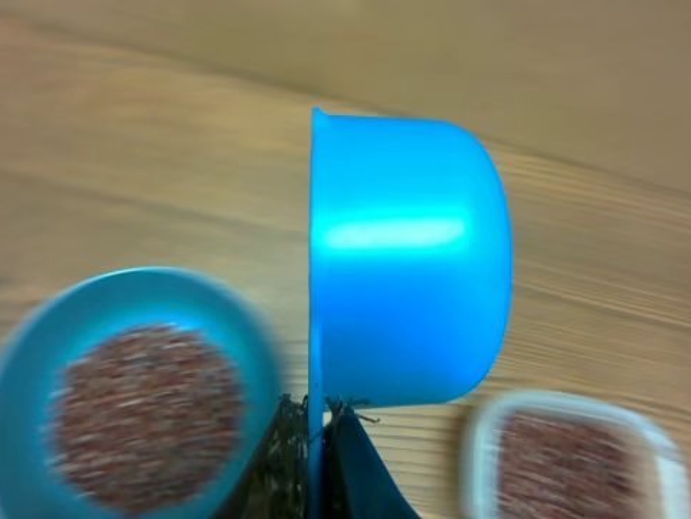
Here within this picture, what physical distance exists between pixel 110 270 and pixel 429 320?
1.158 ft

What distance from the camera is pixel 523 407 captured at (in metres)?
0.373

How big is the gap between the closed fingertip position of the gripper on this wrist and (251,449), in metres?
0.245

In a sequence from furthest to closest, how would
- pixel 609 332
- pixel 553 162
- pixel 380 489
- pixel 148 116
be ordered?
pixel 553 162 > pixel 609 332 > pixel 148 116 > pixel 380 489

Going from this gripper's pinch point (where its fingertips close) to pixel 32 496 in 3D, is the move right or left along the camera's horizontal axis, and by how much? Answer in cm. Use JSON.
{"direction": "left", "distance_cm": 17.1}

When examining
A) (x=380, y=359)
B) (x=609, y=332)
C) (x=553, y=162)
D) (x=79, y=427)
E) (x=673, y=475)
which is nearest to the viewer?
(x=380, y=359)

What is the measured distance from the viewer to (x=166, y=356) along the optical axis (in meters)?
0.316

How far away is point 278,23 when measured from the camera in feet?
1.361

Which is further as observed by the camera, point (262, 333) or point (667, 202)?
point (667, 202)

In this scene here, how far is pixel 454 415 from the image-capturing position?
15.86 inches

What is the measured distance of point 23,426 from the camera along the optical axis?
0.877ft

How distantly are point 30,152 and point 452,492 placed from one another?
0.459 m

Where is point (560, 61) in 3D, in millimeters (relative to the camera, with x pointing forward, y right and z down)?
(420, 191, -177)

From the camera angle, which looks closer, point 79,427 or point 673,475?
point 79,427

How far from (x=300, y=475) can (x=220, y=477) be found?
276mm

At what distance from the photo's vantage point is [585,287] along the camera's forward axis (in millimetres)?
481

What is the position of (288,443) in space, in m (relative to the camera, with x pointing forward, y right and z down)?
(0.072, -0.009, 0.029)

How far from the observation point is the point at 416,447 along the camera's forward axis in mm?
386

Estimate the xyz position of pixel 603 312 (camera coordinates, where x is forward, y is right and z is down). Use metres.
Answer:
(0.477, 0.259, 0.053)

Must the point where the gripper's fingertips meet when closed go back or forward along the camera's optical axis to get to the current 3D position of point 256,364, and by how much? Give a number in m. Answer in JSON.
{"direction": "forward", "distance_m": 0.225}

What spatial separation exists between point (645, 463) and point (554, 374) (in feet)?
0.315

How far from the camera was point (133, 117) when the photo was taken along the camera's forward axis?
42.8 centimetres

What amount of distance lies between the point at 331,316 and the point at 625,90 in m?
0.470

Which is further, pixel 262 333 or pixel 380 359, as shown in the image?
pixel 262 333

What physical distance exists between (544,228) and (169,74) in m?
0.413

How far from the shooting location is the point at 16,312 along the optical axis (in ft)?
1.143

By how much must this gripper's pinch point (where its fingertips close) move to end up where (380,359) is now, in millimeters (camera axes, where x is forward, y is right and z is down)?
(0, 11, -14)
